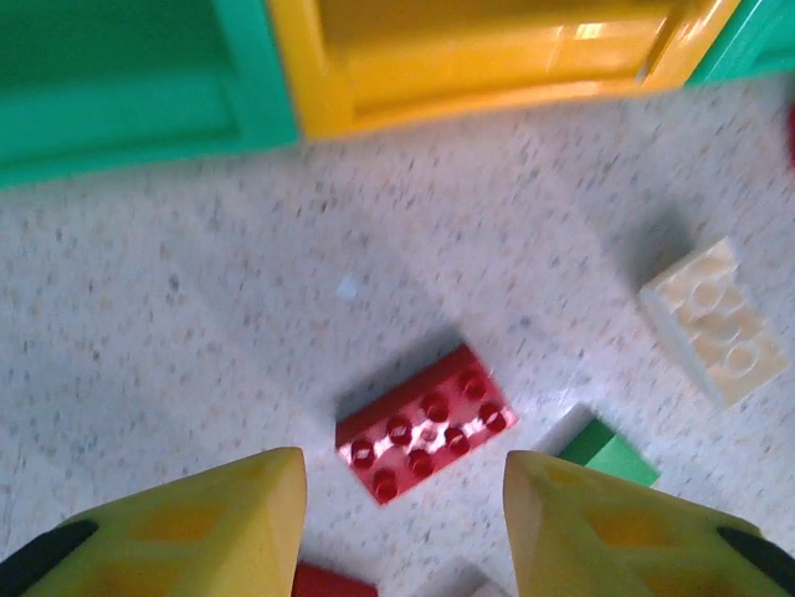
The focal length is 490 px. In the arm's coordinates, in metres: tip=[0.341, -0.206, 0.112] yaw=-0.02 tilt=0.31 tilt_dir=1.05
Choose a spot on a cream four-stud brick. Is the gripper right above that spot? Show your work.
Cream four-stud brick: at (714, 326)
Going straight down, the gripper lands at: (367, 334)
Offset right in the picture ~ 0.130 m
Offset up in the picture ~ 0.005 m
Picture right, in the arm's axes = (cos(yaw), sin(yaw)) = (cos(-0.02), sin(-0.02)) = (1.000, -0.020)
Picture up, in the arm's axes = (-sin(yaw), cos(yaw)) = (0.020, 1.000)
Move = offset right * picture right + offset up * picture up = 0.130 * (1.000, -0.020) + 0.005 * (0.020, 1.000) = (0.130, 0.002) m
Target = tip + move = (0.341, -0.206) + (0.130, 0.002) = (0.471, -0.204) m
Distance to move = sqrt(0.130**2 + 0.002**2) = 0.130 m
Lined up (within 0.02 m)? 0.130 >= 0.02, so no
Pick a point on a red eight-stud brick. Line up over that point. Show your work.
Red eight-stud brick: at (426, 423)
Going straight down, the gripper lands at: (367, 334)
Offset right in the picture ~ 0.021 m
Offset up in the picture ~ -0.030 m
Picture right, in the arm's axes = (cos(yaw), sin(yaw)) = (cos(-0.02), sin(-0.02)) = (1.000, -0.020)
Picture up, in the arm's axes = (-sin(yaw), cos(yaw)) = (0.020, 1.000)
Move = offset right * picture right + offset up * picture up = 0.021 * (1.000, -0.020) + (-0.030) * (0.020, 1.000) = (0.020, -0.030) m
Target = tip + move = (0.341, -0.206) + (0.020, -0.030) = (0.361, -0.236) m
Distance to move = sqrt(0.020**2 + (-0.030)**2) = 0.036 m
Lined up before moving (within 0.02 m)? 0.036 >= 0.02, so no
